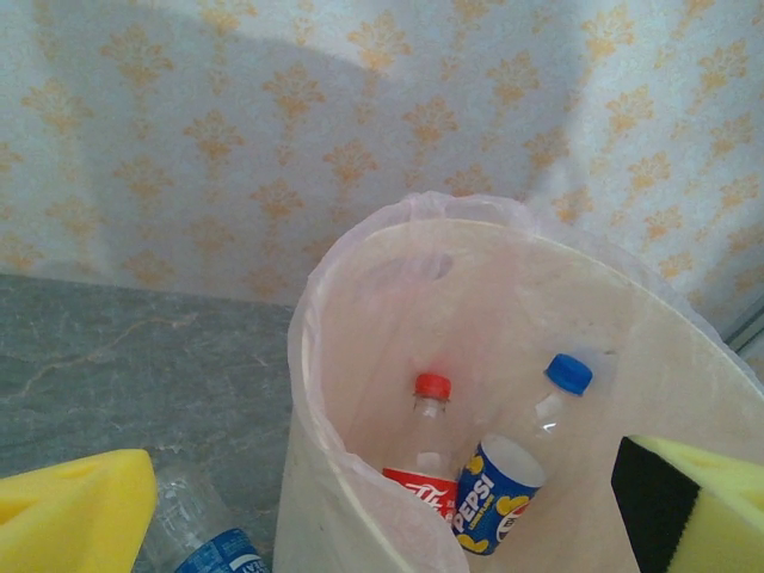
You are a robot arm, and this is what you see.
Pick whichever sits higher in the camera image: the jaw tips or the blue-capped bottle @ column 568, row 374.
The blue-capped bottle @ column 568, row 374 is higher in the camera image.
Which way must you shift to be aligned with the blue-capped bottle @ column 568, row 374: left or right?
Looks like right.
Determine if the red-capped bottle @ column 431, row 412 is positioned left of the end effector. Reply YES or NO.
NO
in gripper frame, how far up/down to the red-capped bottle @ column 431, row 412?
In the gripper's frame, the vertical correction needed to align with the red-capped bottle @ column 431, row 412 is 0.194 m down.
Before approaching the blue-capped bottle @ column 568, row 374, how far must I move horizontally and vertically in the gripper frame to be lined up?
It's 0.137 m to the right and 0.135 m down in the gripper's frame.
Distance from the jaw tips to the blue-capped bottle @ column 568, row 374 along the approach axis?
The blue-capped bottle @ column 568, row 374: 0.215 m.
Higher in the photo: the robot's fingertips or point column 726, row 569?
The robot's fingertips are higher in the photo.
